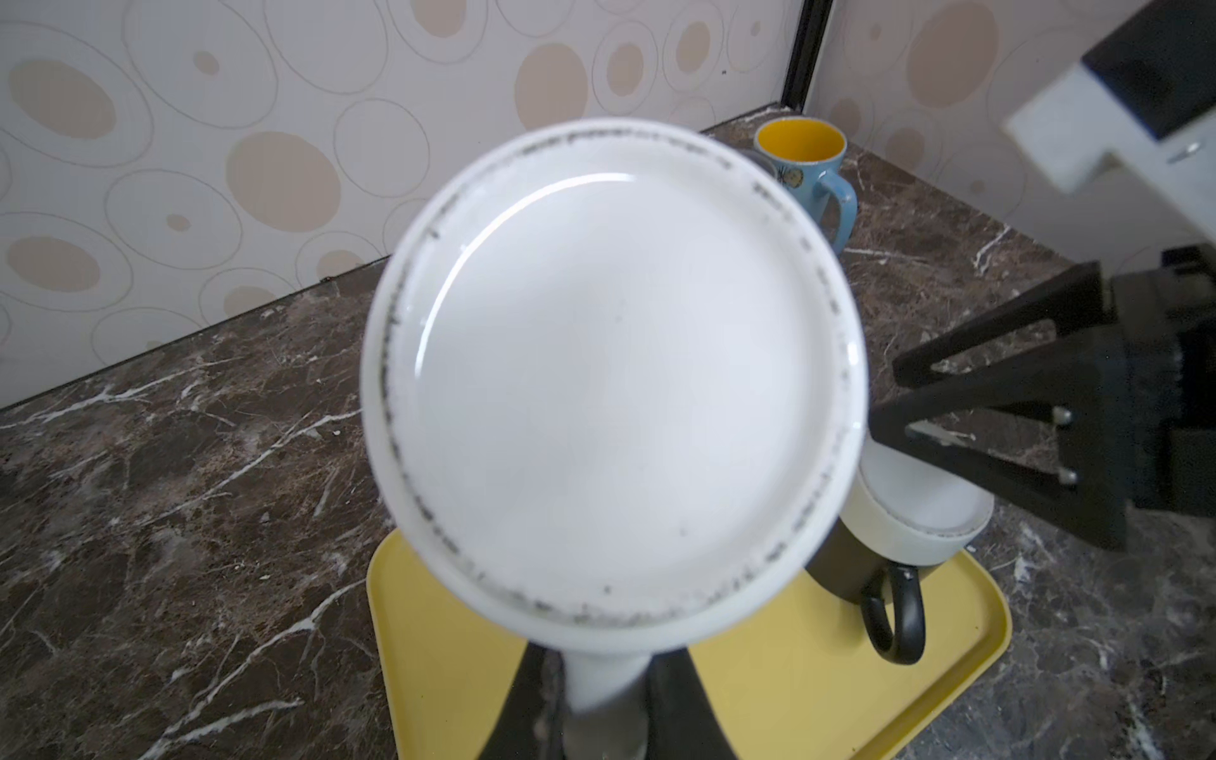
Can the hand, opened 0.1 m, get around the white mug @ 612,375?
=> yes
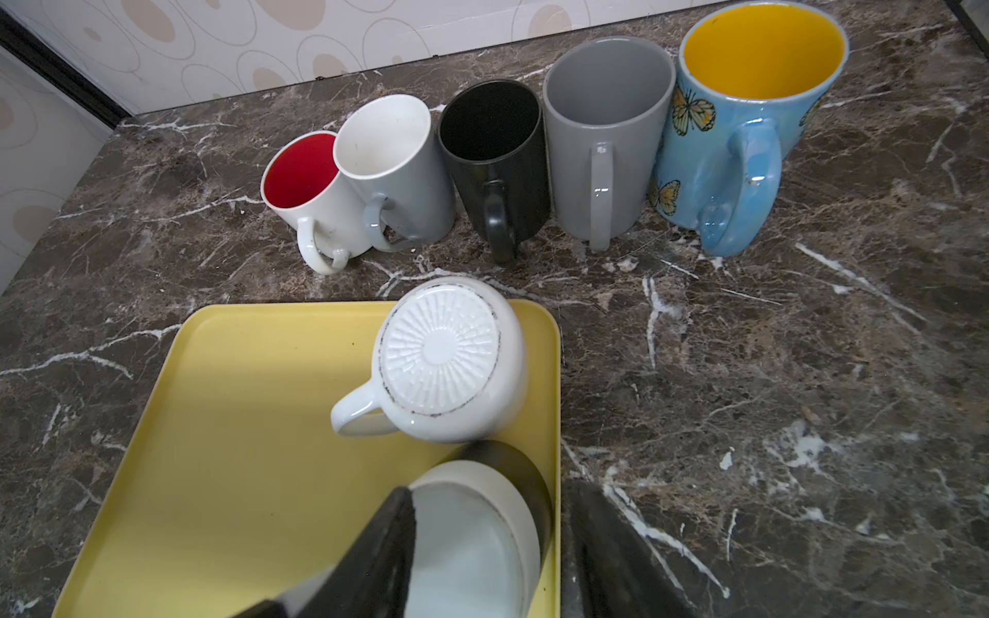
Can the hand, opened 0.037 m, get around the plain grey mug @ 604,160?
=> no
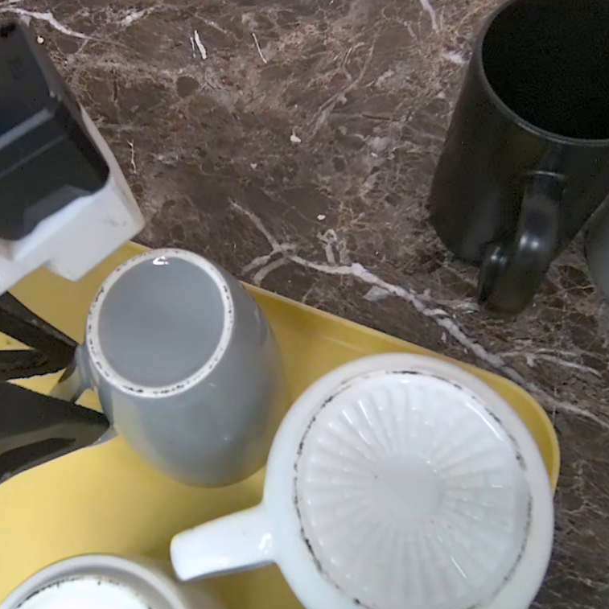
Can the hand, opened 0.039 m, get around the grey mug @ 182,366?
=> no
